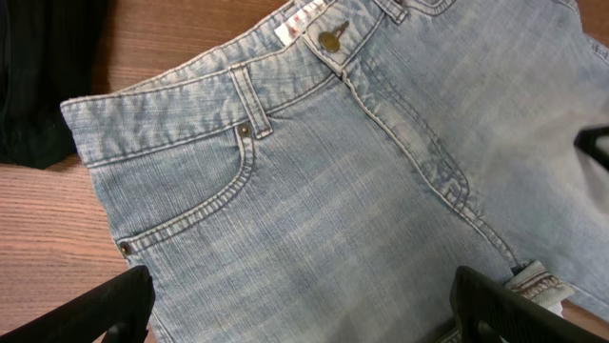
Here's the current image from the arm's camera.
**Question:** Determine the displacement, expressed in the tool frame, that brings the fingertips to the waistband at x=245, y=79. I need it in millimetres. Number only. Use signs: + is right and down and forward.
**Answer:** (-41, -35, 155)

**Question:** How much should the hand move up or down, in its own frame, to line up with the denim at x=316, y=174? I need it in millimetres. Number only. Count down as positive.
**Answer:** 32

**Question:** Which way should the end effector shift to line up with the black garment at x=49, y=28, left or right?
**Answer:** left

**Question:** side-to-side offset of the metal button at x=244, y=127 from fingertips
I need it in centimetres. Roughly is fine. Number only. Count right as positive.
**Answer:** -4

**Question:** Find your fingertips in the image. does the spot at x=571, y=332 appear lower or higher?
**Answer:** Lower

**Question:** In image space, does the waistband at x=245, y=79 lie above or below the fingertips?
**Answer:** Above

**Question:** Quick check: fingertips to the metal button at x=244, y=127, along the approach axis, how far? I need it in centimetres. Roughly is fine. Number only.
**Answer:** 14

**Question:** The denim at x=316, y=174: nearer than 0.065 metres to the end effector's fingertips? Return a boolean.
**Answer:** False

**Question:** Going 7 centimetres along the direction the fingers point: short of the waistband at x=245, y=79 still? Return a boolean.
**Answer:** True

